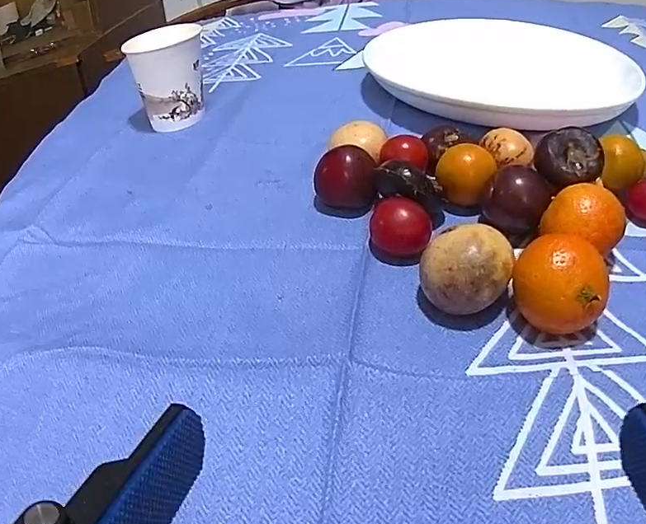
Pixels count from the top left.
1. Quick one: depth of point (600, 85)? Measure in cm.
That's 40.7 cm.
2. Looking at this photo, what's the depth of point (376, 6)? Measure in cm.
Close to 66.1 cm.
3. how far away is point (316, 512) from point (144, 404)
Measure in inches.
roughly 3.7 in
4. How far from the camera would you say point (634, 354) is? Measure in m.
0.196 m, roughly.
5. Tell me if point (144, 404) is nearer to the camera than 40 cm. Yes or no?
yes
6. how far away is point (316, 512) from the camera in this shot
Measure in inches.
Estimated at 6.7 in.
